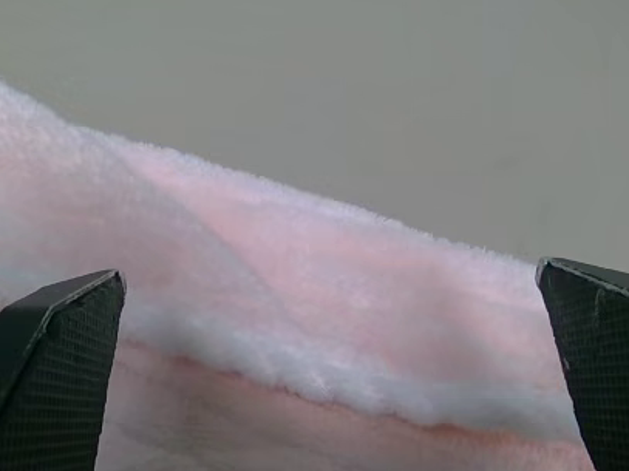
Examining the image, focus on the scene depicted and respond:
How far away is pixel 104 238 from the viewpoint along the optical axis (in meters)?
0.148

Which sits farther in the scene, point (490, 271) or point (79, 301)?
point (490, 271)

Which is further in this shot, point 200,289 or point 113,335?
point 200,289

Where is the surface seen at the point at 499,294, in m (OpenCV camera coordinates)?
(0.045, 0.014, 0.151)

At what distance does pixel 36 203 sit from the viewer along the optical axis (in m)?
0.153

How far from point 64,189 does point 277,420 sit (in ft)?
0.280

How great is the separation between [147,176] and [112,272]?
0.070 meters

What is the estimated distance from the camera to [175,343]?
0.422ft

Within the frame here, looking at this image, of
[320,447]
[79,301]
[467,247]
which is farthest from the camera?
[467,247]

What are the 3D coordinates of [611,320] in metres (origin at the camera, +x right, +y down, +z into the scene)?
(0.040, 0.012, 0.085)

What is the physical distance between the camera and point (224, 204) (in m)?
0.163

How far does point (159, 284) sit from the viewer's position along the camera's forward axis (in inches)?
5.48

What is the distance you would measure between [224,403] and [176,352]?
15mm

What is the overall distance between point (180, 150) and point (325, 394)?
92 millimetres

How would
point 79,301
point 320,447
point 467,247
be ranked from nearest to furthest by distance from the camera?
point 79,301, point 320,447, point 467,247

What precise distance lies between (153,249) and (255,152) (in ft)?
0.172

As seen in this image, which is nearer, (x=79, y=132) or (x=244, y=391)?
(x=244, y=391)

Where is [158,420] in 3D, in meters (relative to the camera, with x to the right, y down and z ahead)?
(-0.031, 0.037, 0.118)

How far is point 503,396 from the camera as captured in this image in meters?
0.130

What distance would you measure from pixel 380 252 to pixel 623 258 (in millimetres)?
68

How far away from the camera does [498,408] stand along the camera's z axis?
128 mm

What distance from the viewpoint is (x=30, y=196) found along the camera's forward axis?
154mm

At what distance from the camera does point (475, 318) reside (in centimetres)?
14.5
